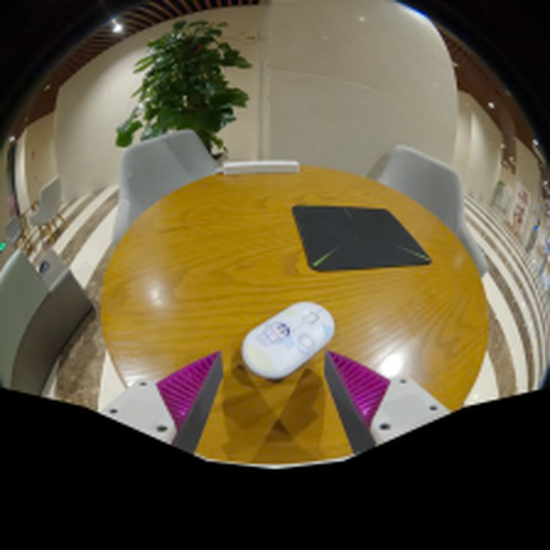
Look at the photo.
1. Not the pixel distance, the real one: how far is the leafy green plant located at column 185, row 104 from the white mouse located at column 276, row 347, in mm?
about 1808 millimetres
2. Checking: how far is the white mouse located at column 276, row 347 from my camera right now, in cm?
about 19.8 centimetres
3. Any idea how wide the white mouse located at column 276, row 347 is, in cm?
about 5.3 centimetres
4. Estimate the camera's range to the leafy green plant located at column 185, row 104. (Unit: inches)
about 44.7 inches
